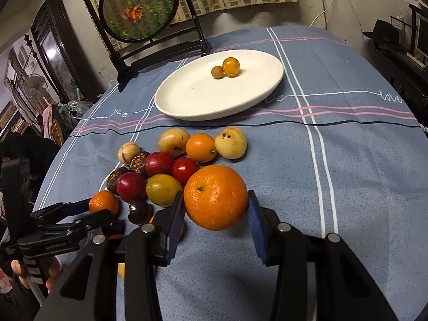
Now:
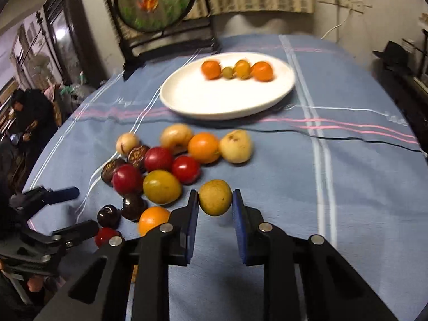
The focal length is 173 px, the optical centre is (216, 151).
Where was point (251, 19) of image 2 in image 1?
[237, 15]
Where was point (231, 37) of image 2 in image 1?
[220, 36]
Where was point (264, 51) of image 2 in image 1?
[253, 45]
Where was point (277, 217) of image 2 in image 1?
[277, 207]
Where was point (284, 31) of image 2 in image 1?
[271, 23]
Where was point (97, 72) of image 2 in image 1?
[93, 86]
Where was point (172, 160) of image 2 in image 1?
[172, 163]
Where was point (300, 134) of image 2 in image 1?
[294, 123]
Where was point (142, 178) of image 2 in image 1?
[145, 183]
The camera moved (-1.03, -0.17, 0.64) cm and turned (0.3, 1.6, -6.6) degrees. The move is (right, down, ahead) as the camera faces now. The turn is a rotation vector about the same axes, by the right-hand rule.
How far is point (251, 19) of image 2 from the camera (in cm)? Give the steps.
Same point in image 1: (237, 15)
Lens distortion: too large to triangulate
Depth by eye ≈ 84.9 cm
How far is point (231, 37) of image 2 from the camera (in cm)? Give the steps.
Same point in image 1: (220, 36)
Lens distortion: too large to triangulate
Depth by eye ≈ 58.4 cm
